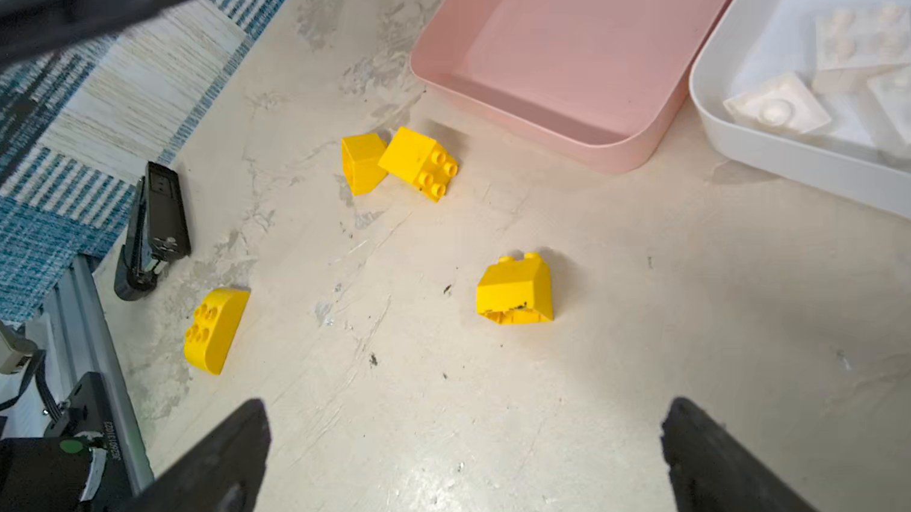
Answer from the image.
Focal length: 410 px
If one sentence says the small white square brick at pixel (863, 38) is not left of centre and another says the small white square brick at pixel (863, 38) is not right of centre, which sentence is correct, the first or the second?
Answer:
the first
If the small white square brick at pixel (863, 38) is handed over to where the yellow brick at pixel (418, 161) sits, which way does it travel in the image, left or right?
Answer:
left
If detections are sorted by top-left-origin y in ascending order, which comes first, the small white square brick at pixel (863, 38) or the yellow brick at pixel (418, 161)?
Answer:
the small white square brick
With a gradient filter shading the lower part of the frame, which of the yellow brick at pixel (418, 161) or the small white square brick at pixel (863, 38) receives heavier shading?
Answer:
the yellow brick
